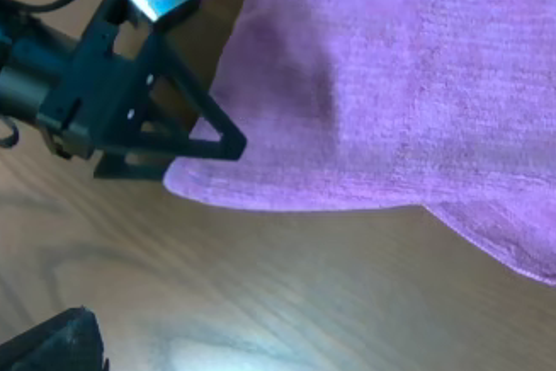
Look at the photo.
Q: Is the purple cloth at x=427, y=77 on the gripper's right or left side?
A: right
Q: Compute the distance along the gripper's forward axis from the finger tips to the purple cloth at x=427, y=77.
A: ~0.306 m
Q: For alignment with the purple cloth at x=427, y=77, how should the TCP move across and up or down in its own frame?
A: 0.045 m to the right and 0.045 m down
